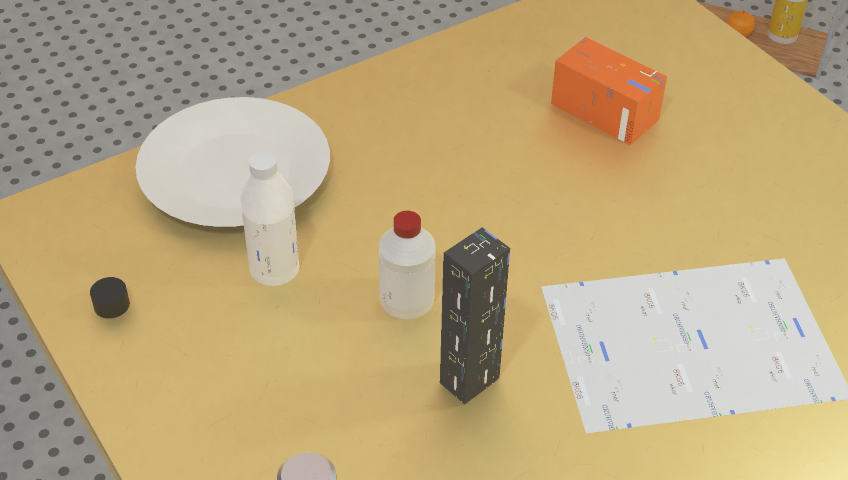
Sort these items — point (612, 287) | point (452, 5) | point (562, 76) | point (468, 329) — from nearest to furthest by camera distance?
point (468, 329), point (612, 287), point (562, 76), point (452, 5)

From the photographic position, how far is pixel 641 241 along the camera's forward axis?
1524 millimetres

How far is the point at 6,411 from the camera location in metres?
2.15

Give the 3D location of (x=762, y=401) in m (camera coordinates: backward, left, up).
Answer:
(-1.357, -0.363, -0.173)

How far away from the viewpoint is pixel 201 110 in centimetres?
165.6

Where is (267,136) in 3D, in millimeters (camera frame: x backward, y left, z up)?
(-1644, 203, 134)

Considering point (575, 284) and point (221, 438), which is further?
point (575, 284)

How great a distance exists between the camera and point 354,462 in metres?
1.30

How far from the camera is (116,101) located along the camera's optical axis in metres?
2.72

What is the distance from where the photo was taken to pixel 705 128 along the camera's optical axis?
5.481 ft

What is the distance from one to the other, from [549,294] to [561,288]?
1.7 cm

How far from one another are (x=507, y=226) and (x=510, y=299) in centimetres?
11.9

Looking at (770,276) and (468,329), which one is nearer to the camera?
(468,329)

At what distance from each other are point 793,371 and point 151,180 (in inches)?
31.25

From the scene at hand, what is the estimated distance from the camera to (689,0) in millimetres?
1874

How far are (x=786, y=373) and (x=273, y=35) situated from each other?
1.79 m

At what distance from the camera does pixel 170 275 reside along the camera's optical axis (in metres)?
1.48
